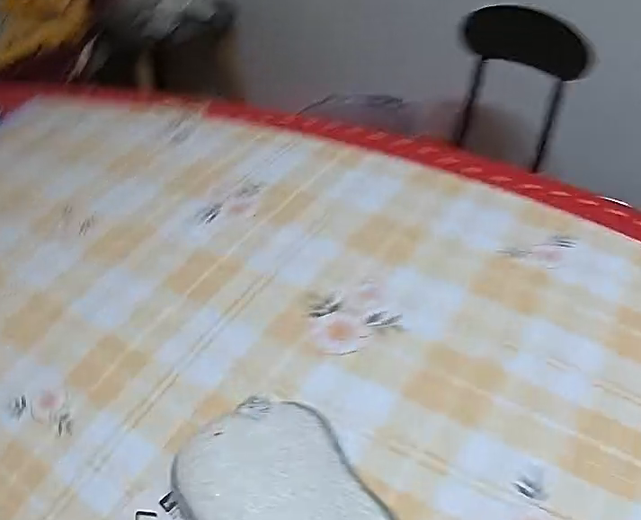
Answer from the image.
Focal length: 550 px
Estimate the distance that separates the spot at pixel <443, 67> and the spot at pixel <36, 384>. [cm]
=> 117.1
I want to know how far the spot at pixel <556, 24> is from the camera. [cm]
=> 82.9
Who is nearer to the camera, the spot at pixel <36, 384> or the spot at pixel <122, 66>?
=> spot at pixel <36, 384>
Would the spot at pixel <368, 32> be farther from the viewpoint than the spot at pixel <411, 301>?
=> yes
Depth of the spot at pixel <443, 67> from the viewer? [cm]
=> 126.4
Camera distance of the spot at pixel <268, 268>? [cm]
=> 42.2
